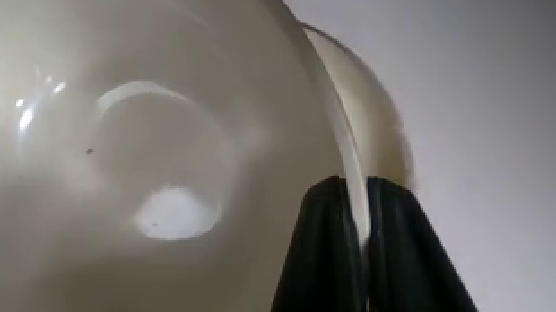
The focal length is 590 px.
(1) What distance is pixel <490, 119> from the camera at?
A) 378 millimeters B) 218 millimeters
Solution: B) 218 millimeters
(2) Checking: how far is pixel <526, 140> from my camera right now?
A) 323 millimeters B) 212 millimeters
Solution: B) 212 millimeters
(3) What depth does the camera see pixel <443, 54> at?
A) 439 millimeters B) 231 millimeters C) 122 millimeters
Solution: B) 231 millimeters
(4) Give me the depth of pixel <88, 259>.
A) 177 millimeters B) 535 millimeters C) 308 millimeters
Solution: A) 177 millimeters
(5) Q: distance between pixel <83, 6> and pixel <526, 140>?
A) 91 millimeters B) 155 millimeters
Solution: B) 155 millimeters
(6) Tell me if pixel <178, 15> is nearer to the camera than 340 millimeters.
A) Yes B) No
Solution: A) Yes
